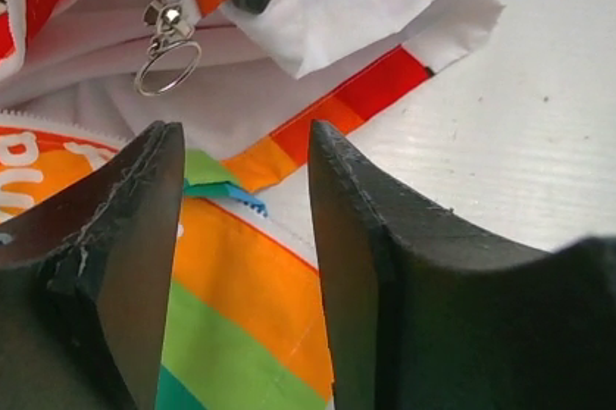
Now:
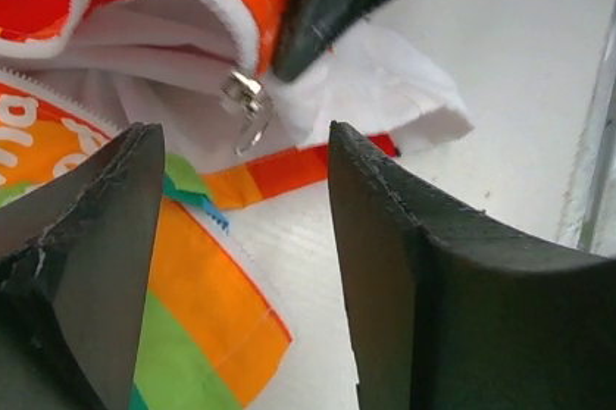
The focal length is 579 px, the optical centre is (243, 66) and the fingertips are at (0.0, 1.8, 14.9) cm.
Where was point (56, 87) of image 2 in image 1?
[50, 115]
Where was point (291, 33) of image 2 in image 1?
out of view
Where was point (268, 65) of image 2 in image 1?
out of view
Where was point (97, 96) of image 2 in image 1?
[95, 113]
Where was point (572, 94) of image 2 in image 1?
out of view
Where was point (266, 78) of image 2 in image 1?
[229, 13]
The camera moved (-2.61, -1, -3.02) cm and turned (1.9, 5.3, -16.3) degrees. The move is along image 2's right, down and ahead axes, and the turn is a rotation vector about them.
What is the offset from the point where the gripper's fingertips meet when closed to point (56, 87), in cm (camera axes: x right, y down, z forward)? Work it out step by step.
In image 1: (50, 115)
Lens distortion: small
With the camera's turn undone = (50, 115) rotated by (-1.9, -5.3, 16.3) degrees = (-20, 70)
Shift in x = -20 - 56 = -76 px
Pixels from centre = -20 - 243 = -263 px
Depth = (focal length × move right - pixels from centre × move ahead) / shift = (579 × (-2.61) - (-263) × (-3.02)) / (-76) = (-1511.19 - 794.26) / (-76) = -2305.45 / (-76) = 30.3 cm
Right of the camera = (x - centre x) × depth / focal length = (56 - 243) × 30.3 / 579 = -9.8 cm
Down from the camera = (y - centre y) × depth / focal length = (87 - 66) × 30.3 / 579 = 1.1 cm
From the fingertips = (right, down, depth) - fingertips = (-9.8, 1.1, 30.3) - (0.0, 1.8, 14.9) = (-9.8, -0.7, 15.4) cm
Between the fingers? no
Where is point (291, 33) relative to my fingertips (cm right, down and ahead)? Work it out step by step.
In image 1: out of view, so can't triangulate
Depth by eye ≈ 16.2 cm
Right of the camera = (x - centre x) × depth / focal length = (291 - 243) × 16.2 / 579 = 1.3 cm
Down from the camera = (y - centre y) × depth / focal length = (33 - 66) × 16.2 / 579 = -0.9 cm
From the fingertips = (right, down, depth) - fingertips = (1.3, -0.9, 16.2) - (0.0, 1.8, 14.9) = (1.3, -2.7, 1.3) cm
Between the fingers? no
